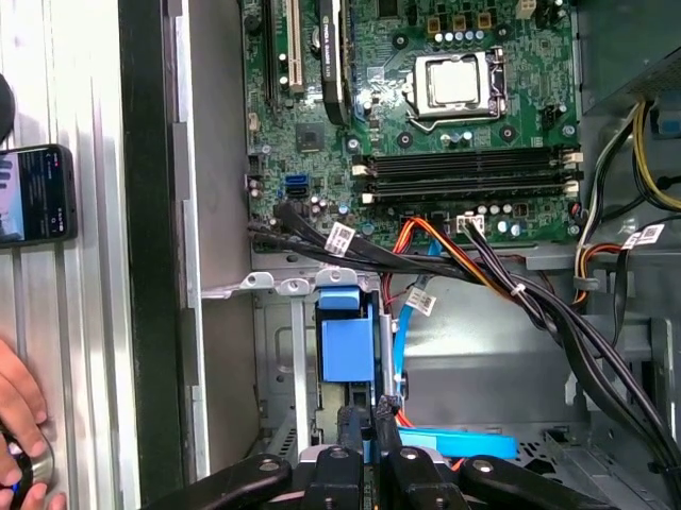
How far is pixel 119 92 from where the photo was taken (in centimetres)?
16.6

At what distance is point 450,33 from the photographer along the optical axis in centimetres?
30.4

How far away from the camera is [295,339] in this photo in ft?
0.595

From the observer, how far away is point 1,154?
345 millimetres

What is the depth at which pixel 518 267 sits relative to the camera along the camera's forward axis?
1.037 ft

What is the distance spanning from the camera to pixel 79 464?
35.4 centimetres

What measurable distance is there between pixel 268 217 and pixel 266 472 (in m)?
0.236

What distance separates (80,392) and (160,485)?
23.9 cm

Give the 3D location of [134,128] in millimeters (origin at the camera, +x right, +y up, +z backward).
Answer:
(-81, 52, -165)

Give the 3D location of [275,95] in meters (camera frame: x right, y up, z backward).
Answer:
(-0.050, 0.125, -0.318)

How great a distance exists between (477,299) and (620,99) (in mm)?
169

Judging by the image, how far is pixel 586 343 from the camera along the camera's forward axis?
23.1cm

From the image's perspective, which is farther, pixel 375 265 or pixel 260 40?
pixel 260 40

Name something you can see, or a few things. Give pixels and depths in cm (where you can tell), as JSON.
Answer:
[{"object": "blue data cable", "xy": [400, 349]}, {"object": "phone", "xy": [32, 193], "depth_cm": 34.1}]

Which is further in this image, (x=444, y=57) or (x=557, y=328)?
(x=444, y=57)

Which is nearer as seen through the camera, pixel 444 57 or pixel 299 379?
pixel 299 379

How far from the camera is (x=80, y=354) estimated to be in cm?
35.3

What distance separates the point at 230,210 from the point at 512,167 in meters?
0.200
